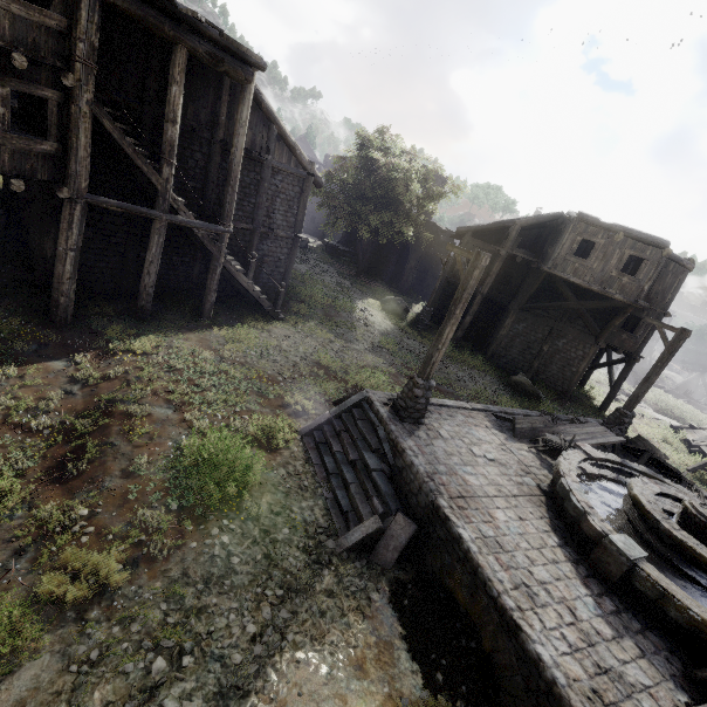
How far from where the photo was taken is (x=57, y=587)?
542 cm

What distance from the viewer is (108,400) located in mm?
9477

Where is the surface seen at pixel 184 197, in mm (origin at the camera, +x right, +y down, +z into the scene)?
(-6635, -6135, 14654)

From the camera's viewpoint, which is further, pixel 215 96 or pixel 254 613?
pixel 215 96

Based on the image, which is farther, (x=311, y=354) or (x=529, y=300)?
(x=529, y=300)

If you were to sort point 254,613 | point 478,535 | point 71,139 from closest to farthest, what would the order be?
point 254,613 → point 478,535 → point 71,139

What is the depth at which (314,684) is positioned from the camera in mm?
5535

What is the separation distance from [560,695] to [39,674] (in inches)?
264

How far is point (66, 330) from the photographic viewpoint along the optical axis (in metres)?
11.6

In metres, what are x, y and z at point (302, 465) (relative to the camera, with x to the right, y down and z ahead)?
(-1.31, 2.87, 9.64)

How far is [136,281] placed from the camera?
14886mm

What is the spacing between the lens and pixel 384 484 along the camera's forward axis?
877 centimetres

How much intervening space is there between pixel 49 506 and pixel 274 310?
11.9m

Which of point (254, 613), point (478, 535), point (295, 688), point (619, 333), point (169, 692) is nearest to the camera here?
point (169, 692)

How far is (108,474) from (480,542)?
24.7 ft

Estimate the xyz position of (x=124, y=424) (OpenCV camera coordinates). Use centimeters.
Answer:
(-541, 167, 885)

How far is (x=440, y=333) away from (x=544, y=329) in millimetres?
16021

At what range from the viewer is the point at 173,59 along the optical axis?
1071cm

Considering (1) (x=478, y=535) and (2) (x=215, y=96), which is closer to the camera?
(1) (x=478, y=535)

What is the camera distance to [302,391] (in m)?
12.6

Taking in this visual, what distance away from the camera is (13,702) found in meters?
4.36

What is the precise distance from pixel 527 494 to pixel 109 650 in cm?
864

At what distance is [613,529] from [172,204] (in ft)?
50.0
